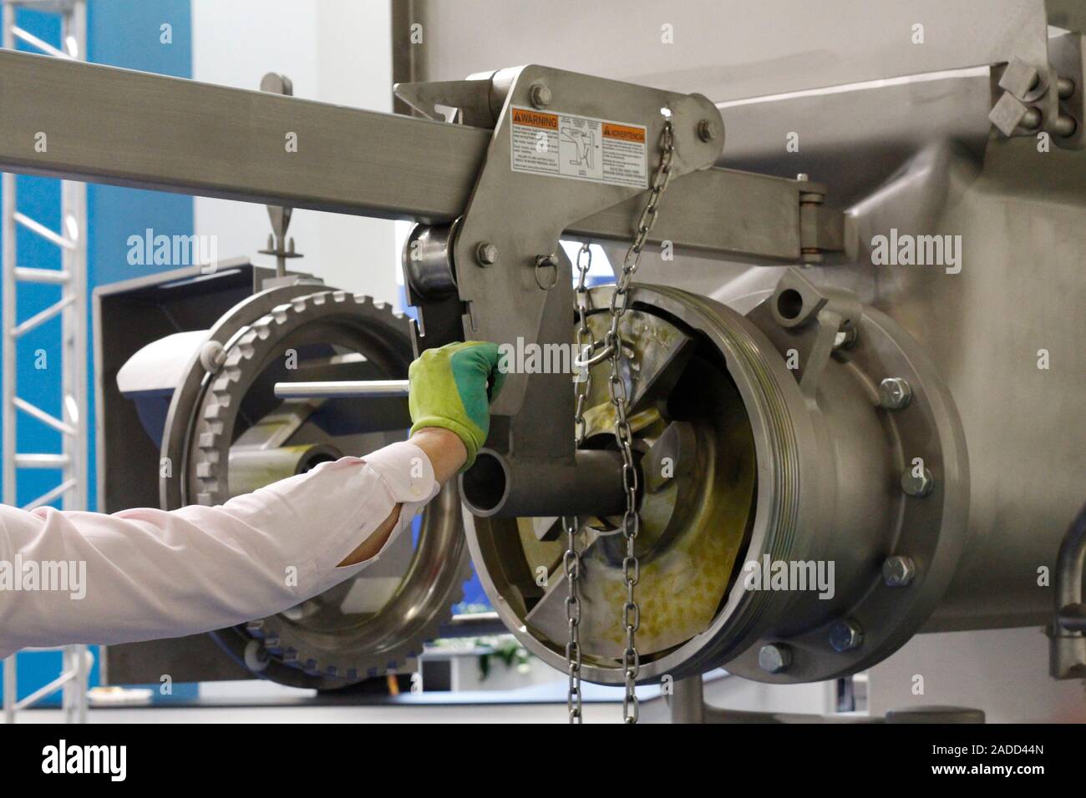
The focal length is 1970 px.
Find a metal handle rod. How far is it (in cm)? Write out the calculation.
Pixel: (341, 389)
Edges: (275, 391), (406, 387)
Span in pixels = sqrt((406 - 275)^2 + (391 - 387)^2) = 131 px
True span: about 13.0 cm
Distance from the camera = focal length * true span / span in pixels = 1970 * 13.0 / 131 = 195.5 cm
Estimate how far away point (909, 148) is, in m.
2.042
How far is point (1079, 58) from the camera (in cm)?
197.8
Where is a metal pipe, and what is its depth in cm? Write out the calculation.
Pixel: (545, 486)
Edges: (460, 487), (621, 483)
Span in pixels = sqrt((621 - 460)^2 + (487 - 483)^2) = 161 px
True span: about 15.0 cm
Distance from the camera = focal length * true span / span in pixels = 1970 * 15.0 / 161 = 183.5 cm
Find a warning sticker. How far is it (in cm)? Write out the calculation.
Pixel: (578, 148)
Edges: (510, 134), (647, 159)
Span in pixels = sqrt((647 - 510)^2 + (159 - 134)^2) = 139 px
True span: about 12.9 cm
Distance from the camera = focal length * true span / span in pixels = 1970 * 12.9 / 139 = 182.8 cm
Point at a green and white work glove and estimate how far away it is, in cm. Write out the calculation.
Pixel: (456, 391)
Edges: (459, 343), (460, 470)
Span in pixels = sqrt((460 - 459)^2 + (470 - 343)^2) = 127 px
True span: about 11.2 cm
Distance from the camera = focal length * true span / span in pixels = 1970 * 11.2 / 127 = 173.7 cm
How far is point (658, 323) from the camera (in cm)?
193.8
